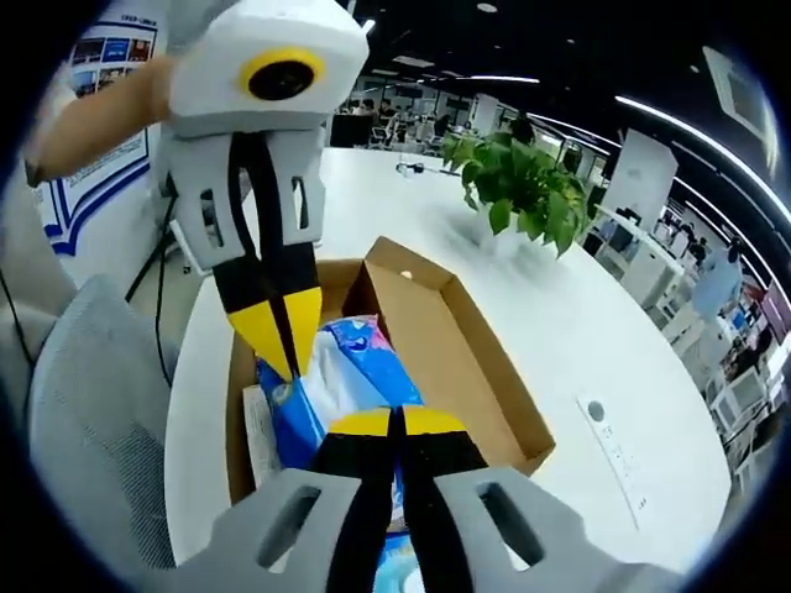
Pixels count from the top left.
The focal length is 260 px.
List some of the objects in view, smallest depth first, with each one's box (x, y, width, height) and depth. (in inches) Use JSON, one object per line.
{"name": "cardboard box", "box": [227, 237, 328, 266], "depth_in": 12.1}
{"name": "green potted plant", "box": [444, 132, 146, 125], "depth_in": 18.3}

